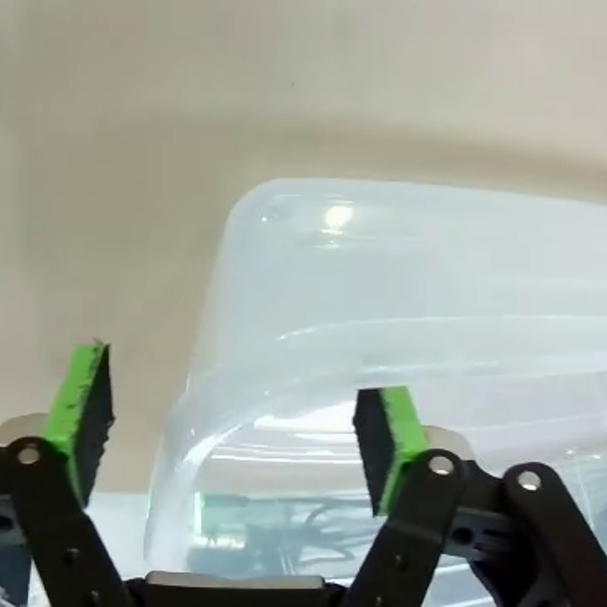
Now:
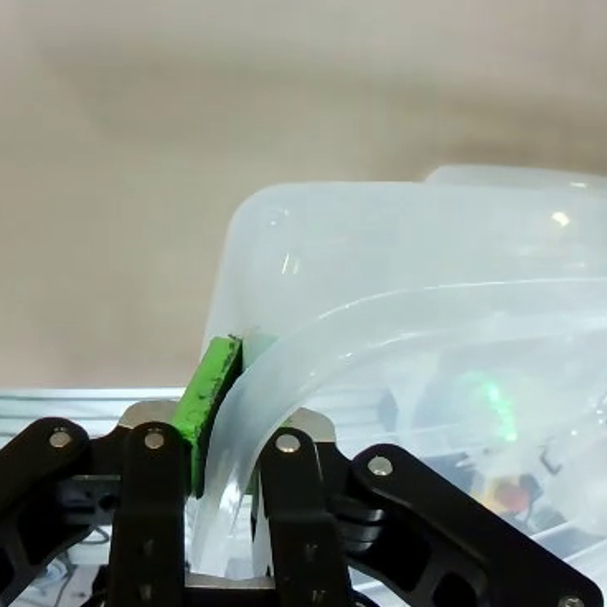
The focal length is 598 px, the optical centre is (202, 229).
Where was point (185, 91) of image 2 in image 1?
out of view
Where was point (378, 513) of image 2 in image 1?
on the gripper
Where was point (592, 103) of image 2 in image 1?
out of view
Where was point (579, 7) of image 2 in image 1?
out of view
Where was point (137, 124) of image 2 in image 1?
out of view
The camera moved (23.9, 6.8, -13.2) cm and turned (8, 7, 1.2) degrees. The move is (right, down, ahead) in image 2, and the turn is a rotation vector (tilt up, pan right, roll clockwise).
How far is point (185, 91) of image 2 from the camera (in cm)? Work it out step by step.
Match in image 1: out of view, so can't triangulate
Depth ~ 35.3 cm
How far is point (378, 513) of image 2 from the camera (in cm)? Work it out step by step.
Match in image 1: it moves with the camera, so can't triangulate
Depth ~ 9.7 cm
